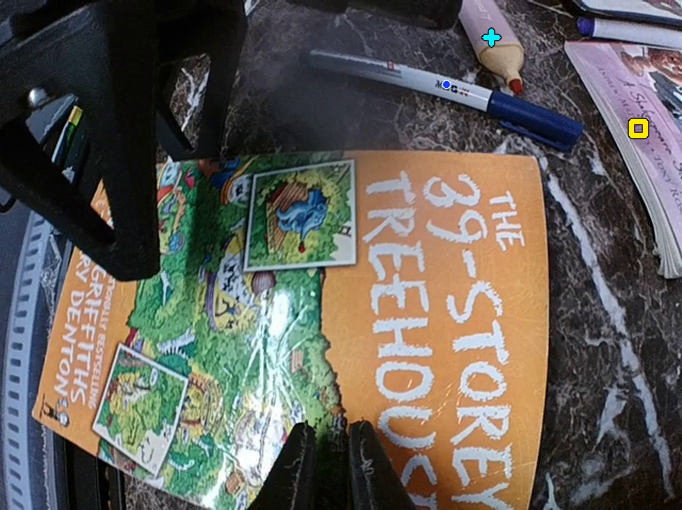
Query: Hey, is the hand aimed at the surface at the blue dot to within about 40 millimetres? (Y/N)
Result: N
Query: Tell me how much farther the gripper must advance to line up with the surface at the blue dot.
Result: 96 millimetres
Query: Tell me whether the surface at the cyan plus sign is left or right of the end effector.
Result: Right
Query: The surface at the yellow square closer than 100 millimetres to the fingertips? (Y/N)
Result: N
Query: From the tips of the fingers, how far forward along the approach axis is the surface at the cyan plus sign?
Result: 108 millimetres
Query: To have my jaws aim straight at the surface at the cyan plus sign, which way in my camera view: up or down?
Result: Up
